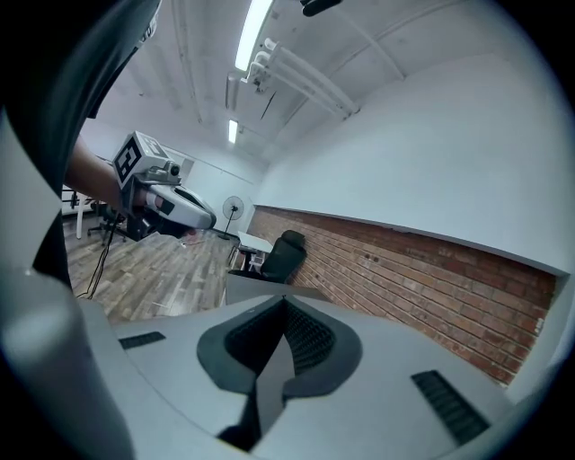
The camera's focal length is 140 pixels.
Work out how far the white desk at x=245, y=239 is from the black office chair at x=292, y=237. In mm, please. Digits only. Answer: 772
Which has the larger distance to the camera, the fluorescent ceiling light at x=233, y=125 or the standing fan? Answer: standing fan
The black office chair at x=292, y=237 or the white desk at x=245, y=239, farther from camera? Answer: white desk
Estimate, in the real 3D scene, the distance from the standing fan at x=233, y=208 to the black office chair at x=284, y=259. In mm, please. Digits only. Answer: 3066
